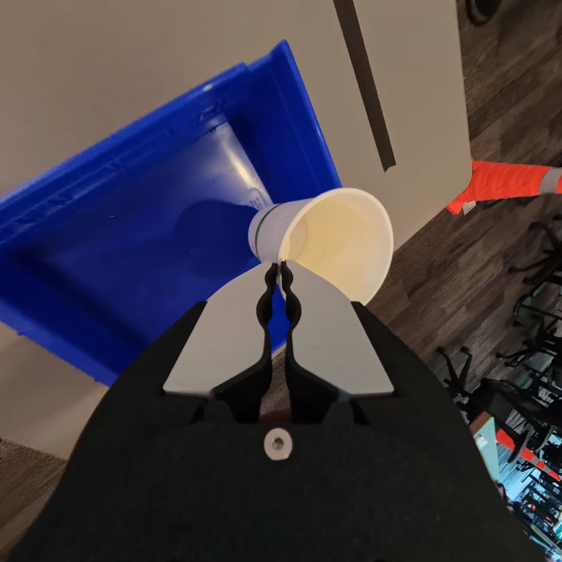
Input: In this picture, how far from the camera is point [484, 427] (inches)? A rough figure will do.
Output: Looking through the camera, point [484, 427] is about 40 inches away.
Input: Depth reading at point [132, 165] (inches)? A rough figure will do.
Output: From the lens, point [132, 165] is about 8 inches away.
Input: Please compute the straight-line distance between point [484, 427] and point [377, 390]. [inches] A rough figure will do.
Output: distance from point [484, 427] to point [377, 390] is roughly 56 inches
Input: From the camera's point of view, which is nearer: point [377, 390] or point [429, 148]?
Output: Looking at point [377, 390] and point [429, 148], the camera sits closer to point [377, 390].
